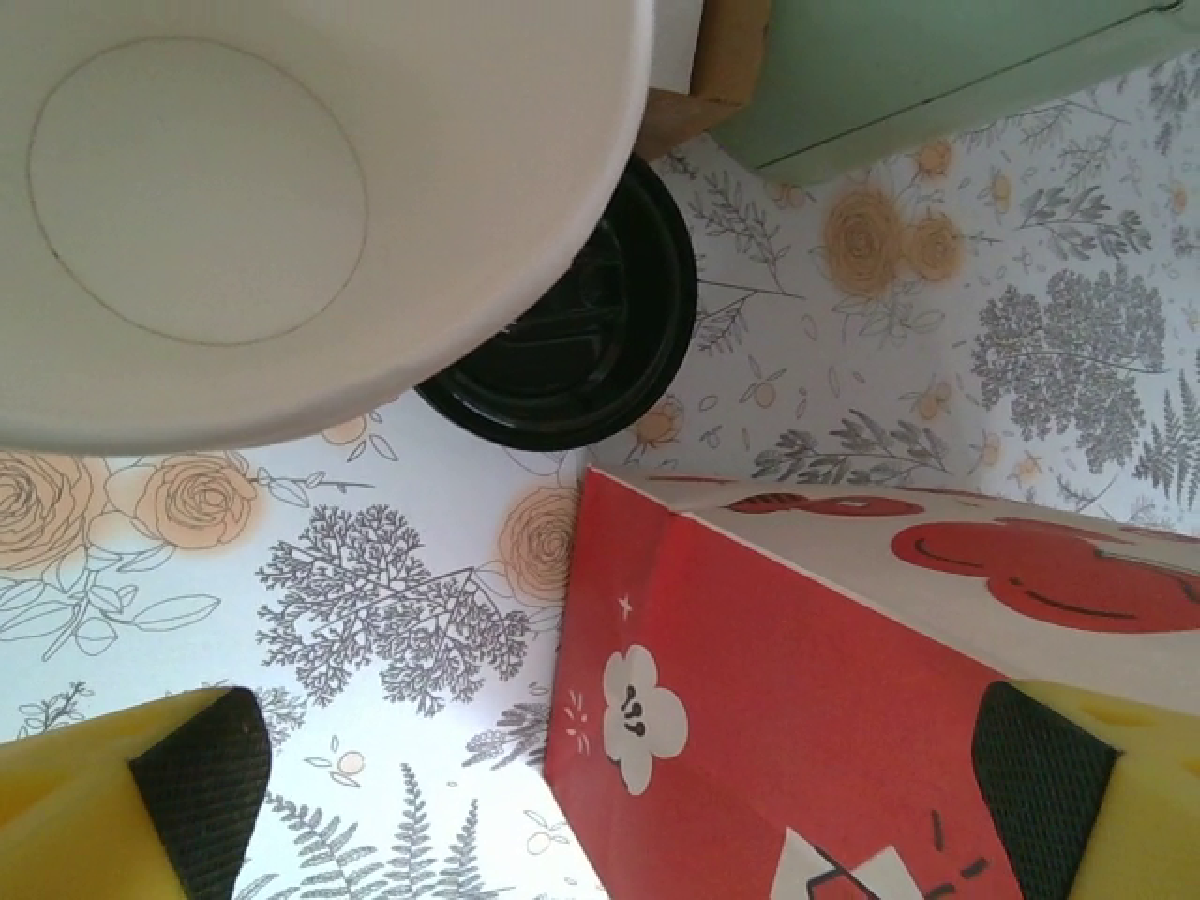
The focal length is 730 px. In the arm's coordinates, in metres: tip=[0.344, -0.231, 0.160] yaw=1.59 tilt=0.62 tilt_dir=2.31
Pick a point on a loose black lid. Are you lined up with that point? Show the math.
Loose black lid: at (561, 336)
Spot straight below the gripper: (392, 545)
Error right in the picture ≈ 0.047 m
Error up in the picture ≈ 0.061 m
Picture right, in the arm's axes = (cos(yaw), sin(yaw)) = (cos(1.59), sin(1.59)) = (-0.019, 1.000)
Picture up, in the arm's axes = (-sin(yaw), cos(yaw)) = (-1.000, -0.019)
Move = error right · picture right + error up · picture up = 0.047 · (-0.019, 1.000) + 0.061 · (-1.000, -0.019) = (-0.062, 0.046) m
New position = tip + move = (0.344, -0.231) + (-0.062, 0.046) = (0.282, -0.185) m
Distance to move = √((-0.062)² + 0.046²) = 0.077 m
Lined up (within 0.02 m)? 0.077 ≥ 0.02, so no
